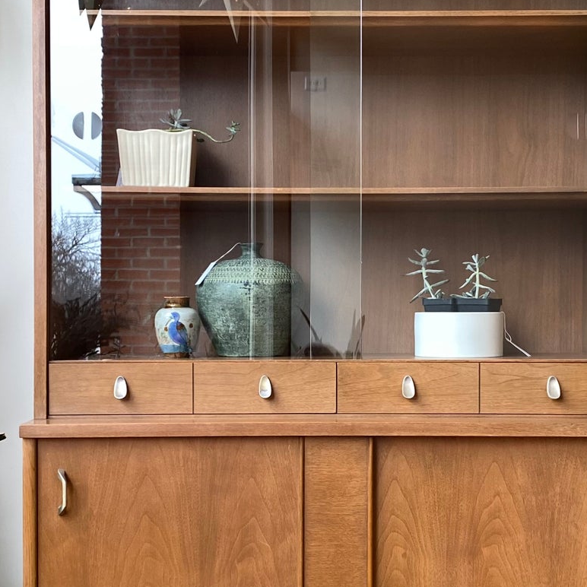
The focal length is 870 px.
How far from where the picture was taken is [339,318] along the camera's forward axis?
1.87 meters

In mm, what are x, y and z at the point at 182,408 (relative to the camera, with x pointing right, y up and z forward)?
(-231, -240, 1792)

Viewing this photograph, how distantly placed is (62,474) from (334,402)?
1.86 feet

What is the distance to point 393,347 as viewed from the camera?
1.85 meters

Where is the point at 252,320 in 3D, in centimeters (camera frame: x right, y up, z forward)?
(-9, -6, 186)

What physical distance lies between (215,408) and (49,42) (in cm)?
84

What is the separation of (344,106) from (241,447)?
0.77 metres

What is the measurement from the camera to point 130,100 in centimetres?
190

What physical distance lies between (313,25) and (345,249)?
48 cm

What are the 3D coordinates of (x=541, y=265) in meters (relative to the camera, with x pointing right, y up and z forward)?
(0.55, 0.06, 1.91)

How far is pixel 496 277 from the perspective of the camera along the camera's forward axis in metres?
1.92

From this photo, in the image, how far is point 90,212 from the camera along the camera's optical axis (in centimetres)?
188

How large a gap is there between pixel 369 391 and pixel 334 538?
1.01 ft

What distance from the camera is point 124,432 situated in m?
1.74

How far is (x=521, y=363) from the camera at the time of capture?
1787 mm

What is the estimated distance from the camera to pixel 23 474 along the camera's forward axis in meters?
1.77

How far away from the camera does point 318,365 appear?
180cm

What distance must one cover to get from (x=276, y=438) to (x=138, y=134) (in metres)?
0.72
